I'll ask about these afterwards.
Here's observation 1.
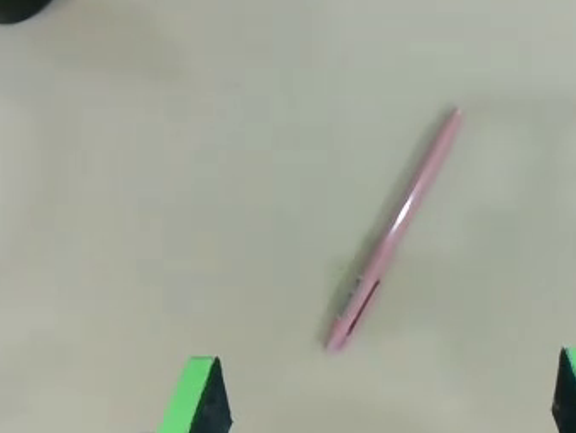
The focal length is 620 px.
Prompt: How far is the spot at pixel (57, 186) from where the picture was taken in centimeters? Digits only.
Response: 33.3

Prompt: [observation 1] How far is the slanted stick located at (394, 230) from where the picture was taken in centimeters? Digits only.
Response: 30.8

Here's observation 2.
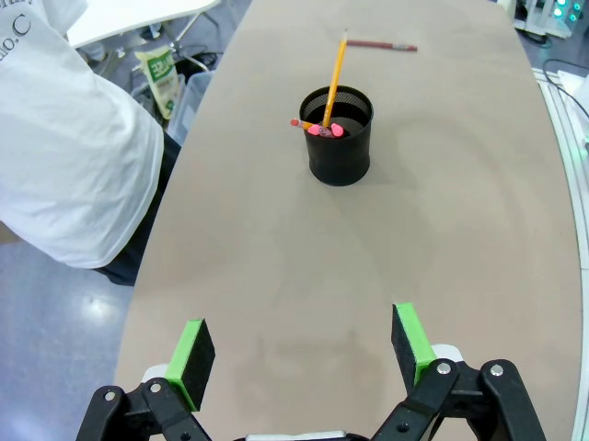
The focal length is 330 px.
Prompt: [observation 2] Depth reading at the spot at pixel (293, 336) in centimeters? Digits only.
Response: 36.6

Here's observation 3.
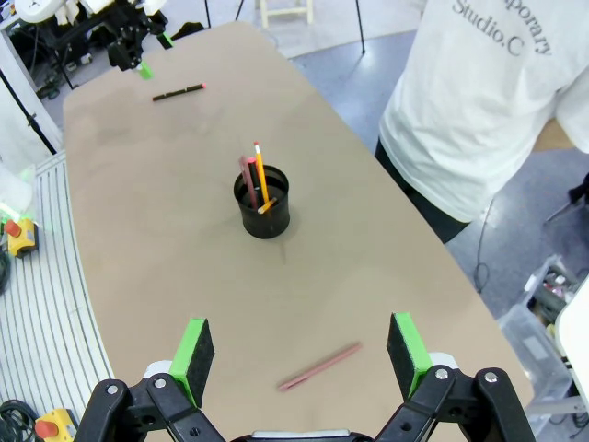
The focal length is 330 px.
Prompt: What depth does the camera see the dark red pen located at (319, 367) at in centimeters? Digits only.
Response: 46.2

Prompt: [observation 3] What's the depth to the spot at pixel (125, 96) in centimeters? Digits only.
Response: 73.7

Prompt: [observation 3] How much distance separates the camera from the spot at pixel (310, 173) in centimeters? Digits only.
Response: 62.1

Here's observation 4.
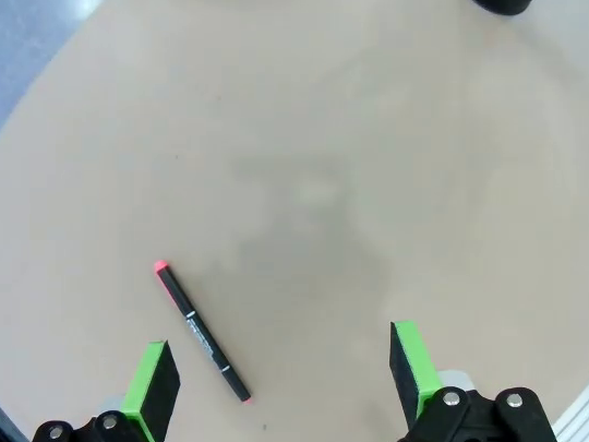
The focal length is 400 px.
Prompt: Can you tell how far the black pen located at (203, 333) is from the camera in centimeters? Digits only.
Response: 30.1

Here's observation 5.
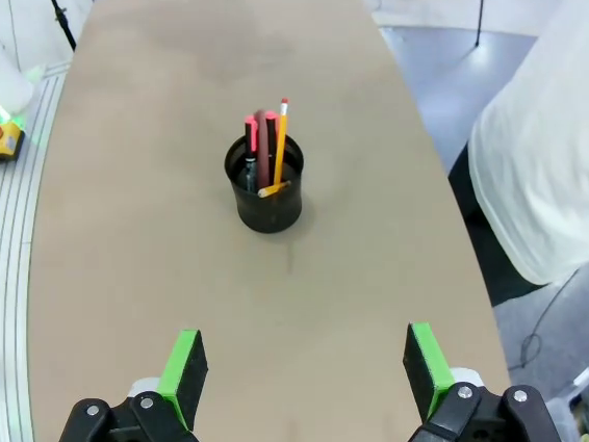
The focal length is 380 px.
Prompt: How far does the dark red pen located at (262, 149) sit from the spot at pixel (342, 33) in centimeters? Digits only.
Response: 36.7

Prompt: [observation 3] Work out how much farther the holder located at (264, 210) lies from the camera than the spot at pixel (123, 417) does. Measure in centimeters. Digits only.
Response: 38.9

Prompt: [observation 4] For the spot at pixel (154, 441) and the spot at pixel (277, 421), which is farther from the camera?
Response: spot at pixel (277, 421)

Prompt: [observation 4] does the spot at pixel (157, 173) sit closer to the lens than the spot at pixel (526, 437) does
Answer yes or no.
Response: No.

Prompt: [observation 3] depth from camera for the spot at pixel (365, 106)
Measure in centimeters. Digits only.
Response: 201.6

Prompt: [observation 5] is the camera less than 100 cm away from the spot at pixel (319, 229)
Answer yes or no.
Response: Yes.

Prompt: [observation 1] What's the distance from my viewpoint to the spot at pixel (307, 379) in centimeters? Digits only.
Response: 33.2

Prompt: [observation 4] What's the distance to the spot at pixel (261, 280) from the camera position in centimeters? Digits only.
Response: 30.7

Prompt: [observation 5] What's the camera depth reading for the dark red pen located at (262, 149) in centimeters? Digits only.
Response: 40.0

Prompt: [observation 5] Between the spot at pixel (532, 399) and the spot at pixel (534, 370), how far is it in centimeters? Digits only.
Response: 155.0

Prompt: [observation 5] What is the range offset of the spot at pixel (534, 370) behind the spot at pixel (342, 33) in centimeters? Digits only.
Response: 60.1

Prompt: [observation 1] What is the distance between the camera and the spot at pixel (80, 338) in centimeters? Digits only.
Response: 34.6

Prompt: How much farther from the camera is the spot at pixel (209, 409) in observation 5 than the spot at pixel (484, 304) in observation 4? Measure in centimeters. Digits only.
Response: 7.4

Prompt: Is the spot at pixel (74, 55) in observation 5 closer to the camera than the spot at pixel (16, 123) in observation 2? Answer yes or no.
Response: No.

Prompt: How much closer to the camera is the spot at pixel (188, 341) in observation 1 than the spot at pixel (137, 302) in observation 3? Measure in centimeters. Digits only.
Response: 17.2

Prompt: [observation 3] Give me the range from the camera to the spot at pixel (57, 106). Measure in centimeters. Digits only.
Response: 208.2

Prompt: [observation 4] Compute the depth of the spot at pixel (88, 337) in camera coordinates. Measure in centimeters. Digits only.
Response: 31.6

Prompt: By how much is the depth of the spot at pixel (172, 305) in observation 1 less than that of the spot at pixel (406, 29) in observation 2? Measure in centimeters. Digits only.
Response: 20.6

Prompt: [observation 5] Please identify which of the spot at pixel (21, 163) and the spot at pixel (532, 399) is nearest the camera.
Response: spot at pixel (532, 399)

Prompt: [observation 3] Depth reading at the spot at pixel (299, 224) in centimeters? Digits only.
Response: 57.2

